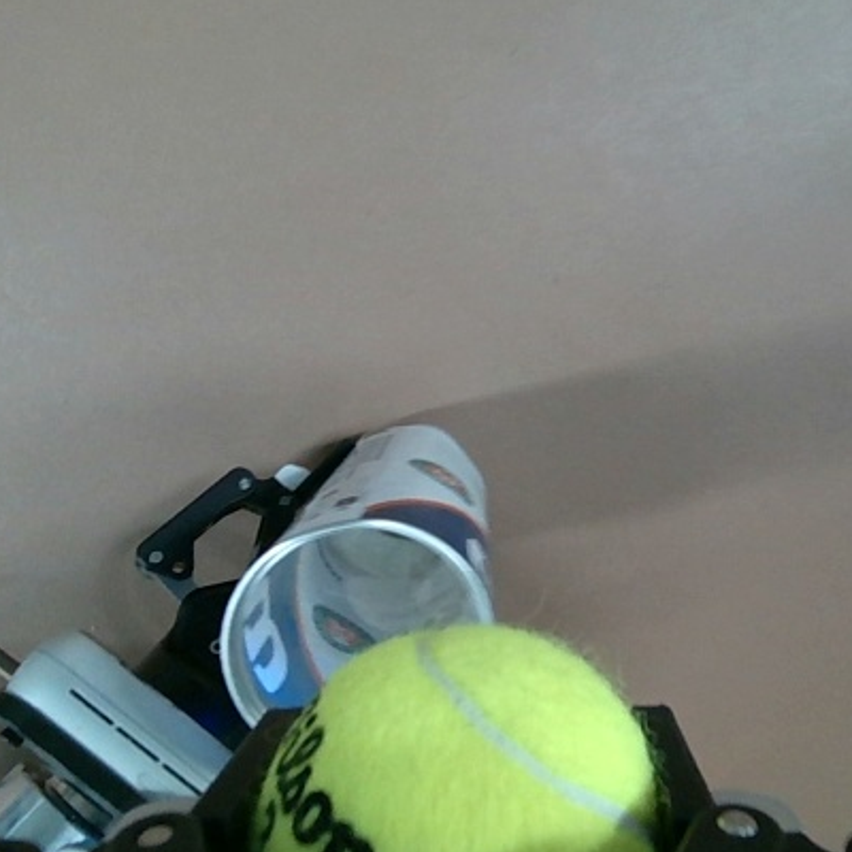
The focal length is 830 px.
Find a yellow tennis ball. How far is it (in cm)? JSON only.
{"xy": [454, 787], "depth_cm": 11.2}
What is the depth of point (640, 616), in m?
0.461
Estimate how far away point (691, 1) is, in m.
0.390
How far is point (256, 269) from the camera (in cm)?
40.2
